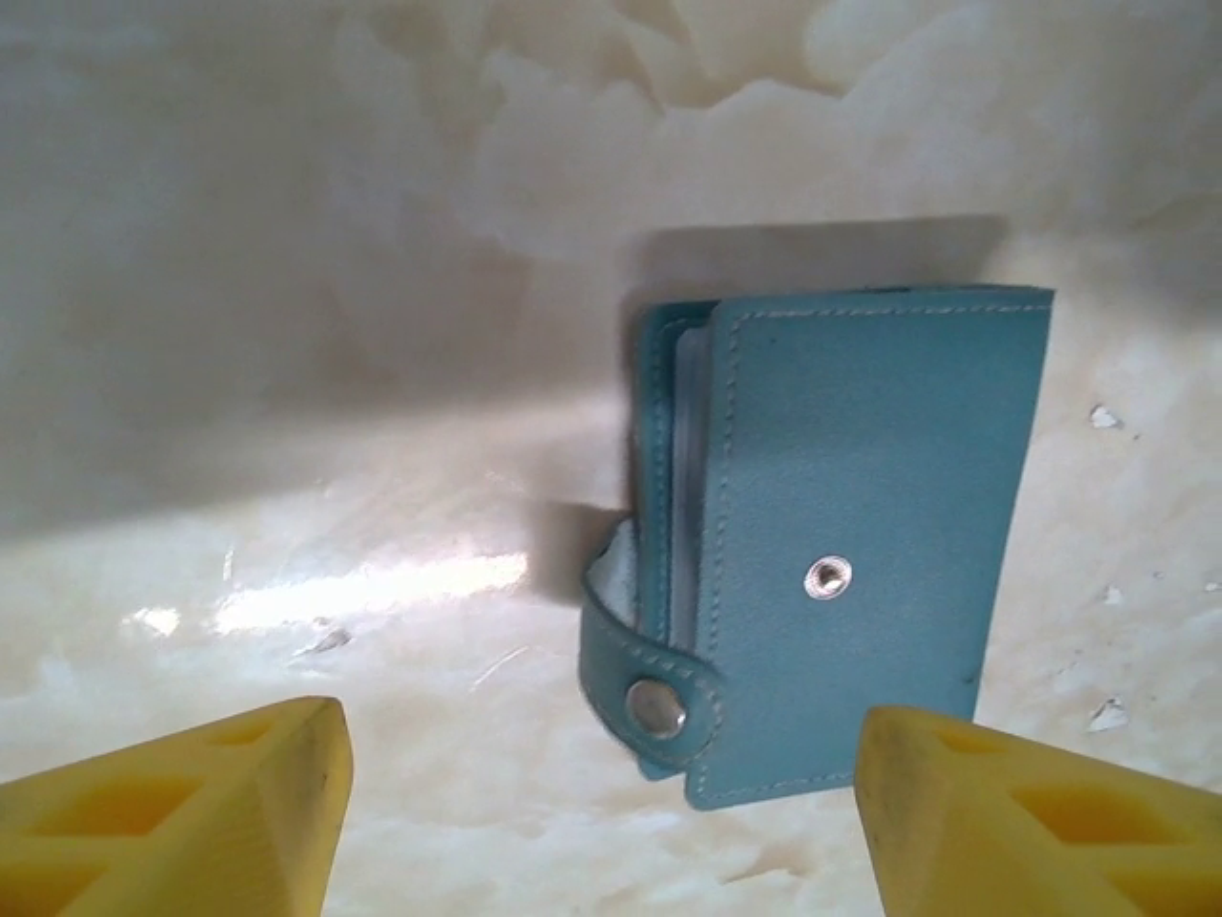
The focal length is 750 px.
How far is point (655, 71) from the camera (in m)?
0.122
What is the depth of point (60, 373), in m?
0.110
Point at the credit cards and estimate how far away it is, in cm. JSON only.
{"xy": [692, 459], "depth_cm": 13.3}
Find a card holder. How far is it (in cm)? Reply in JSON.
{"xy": [869, 516], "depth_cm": 14.0}
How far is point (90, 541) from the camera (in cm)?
11.9
